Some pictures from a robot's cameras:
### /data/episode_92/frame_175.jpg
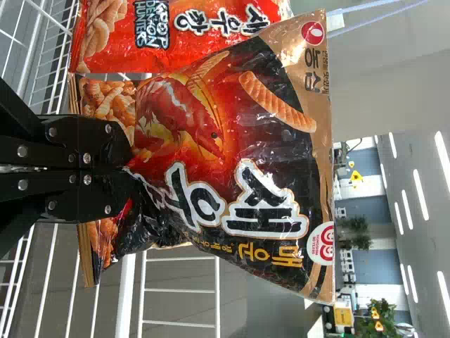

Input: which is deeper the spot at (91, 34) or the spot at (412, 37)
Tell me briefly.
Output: The spot at (412, 37) sits farther back.
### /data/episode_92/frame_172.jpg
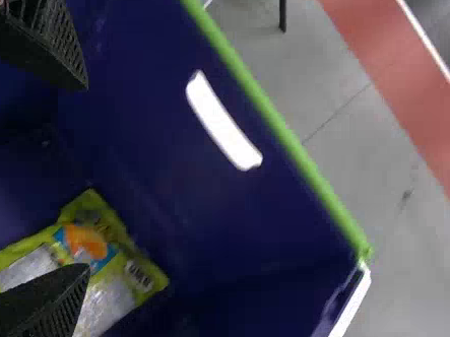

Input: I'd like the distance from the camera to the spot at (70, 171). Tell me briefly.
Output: It's roughly 0.53 meters from the lens.
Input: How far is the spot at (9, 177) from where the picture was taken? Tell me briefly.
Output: 0.49 meters.
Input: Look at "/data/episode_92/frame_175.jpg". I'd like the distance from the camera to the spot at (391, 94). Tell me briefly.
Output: Looks like 1.40 meters.
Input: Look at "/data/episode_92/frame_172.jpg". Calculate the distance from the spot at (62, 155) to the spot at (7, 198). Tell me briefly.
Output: Roughly 0.08 meters.
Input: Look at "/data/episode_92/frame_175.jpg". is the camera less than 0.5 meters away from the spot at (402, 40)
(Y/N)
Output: N
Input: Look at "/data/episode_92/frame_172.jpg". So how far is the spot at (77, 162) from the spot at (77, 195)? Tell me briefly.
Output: Close to 0.05 meters.
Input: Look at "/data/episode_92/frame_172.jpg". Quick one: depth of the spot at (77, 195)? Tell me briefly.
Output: Somewhere near 0.52 meters.
